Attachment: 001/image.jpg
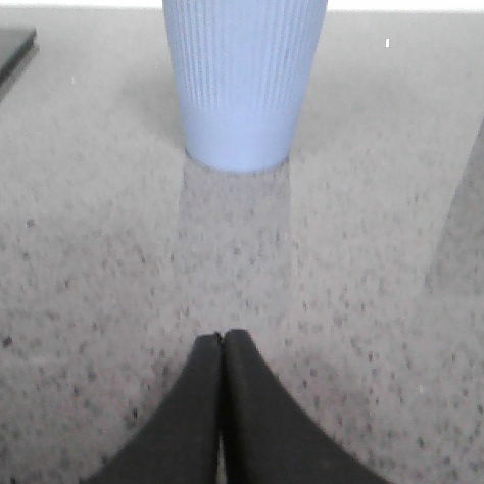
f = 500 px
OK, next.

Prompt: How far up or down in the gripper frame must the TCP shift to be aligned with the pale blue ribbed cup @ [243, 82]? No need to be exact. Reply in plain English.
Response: I'd say 2 in up.

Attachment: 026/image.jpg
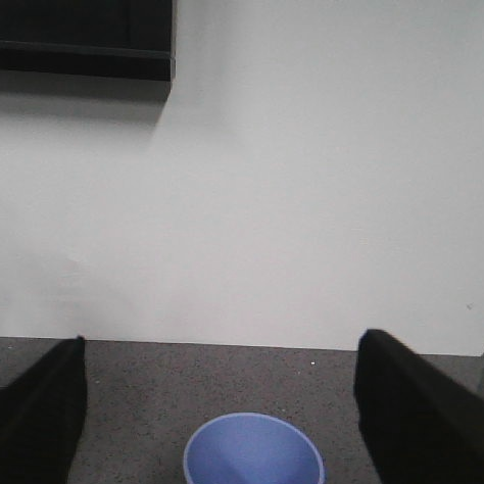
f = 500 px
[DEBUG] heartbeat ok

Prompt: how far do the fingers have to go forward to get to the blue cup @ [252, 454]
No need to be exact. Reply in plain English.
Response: Still 6 in.

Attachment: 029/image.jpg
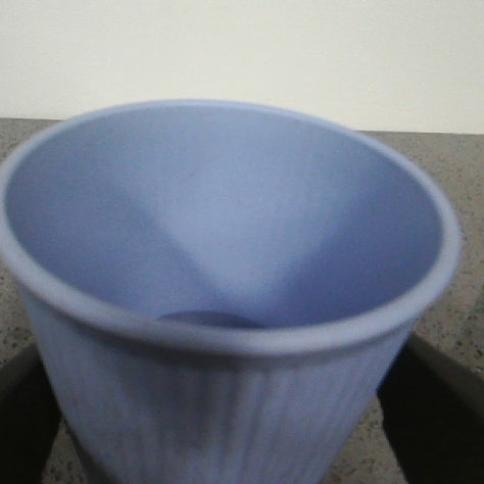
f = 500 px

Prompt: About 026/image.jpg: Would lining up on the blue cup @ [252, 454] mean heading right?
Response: yes

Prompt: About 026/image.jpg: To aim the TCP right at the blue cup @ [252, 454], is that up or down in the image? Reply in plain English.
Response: I'd say down.

